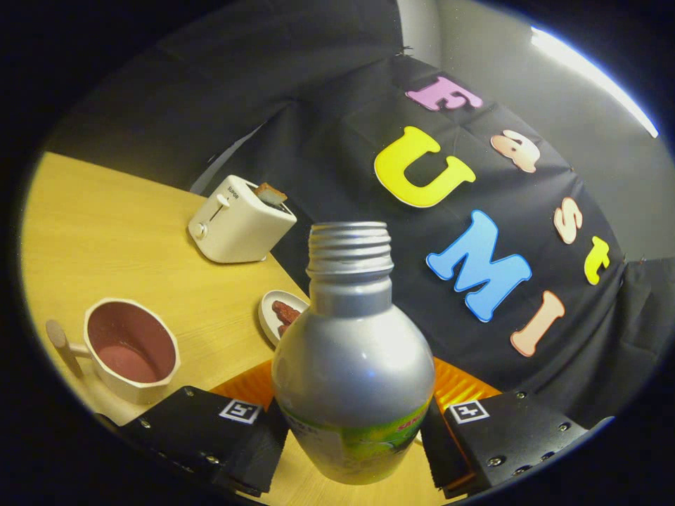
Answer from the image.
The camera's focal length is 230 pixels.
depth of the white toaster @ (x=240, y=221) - 40.5 centimeters
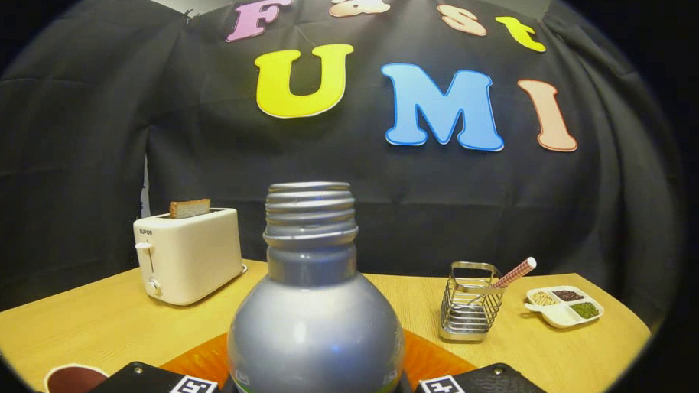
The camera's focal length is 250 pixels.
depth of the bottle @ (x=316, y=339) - 6.1 centimeters
